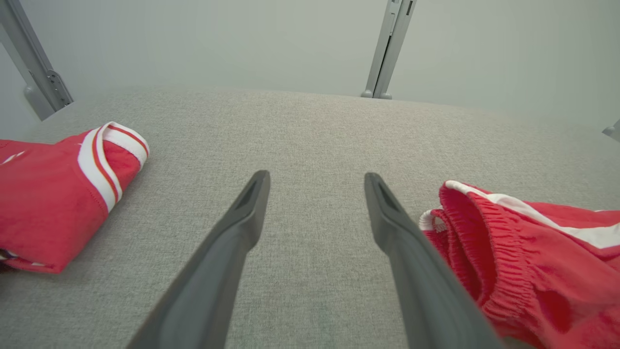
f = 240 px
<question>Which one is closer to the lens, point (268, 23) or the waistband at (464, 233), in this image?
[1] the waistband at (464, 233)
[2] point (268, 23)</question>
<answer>1</answer>
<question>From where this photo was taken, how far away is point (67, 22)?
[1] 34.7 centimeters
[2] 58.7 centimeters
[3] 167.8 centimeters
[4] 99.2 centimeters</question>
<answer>2</answer>
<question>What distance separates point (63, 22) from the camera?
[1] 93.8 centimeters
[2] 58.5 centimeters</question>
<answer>2</answer>
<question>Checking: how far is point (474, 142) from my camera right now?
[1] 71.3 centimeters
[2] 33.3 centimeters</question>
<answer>2</answer>
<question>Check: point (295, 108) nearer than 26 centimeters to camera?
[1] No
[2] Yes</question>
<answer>1</answer>
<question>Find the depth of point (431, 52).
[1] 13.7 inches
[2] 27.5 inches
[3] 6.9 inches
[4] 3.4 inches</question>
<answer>2</answer>
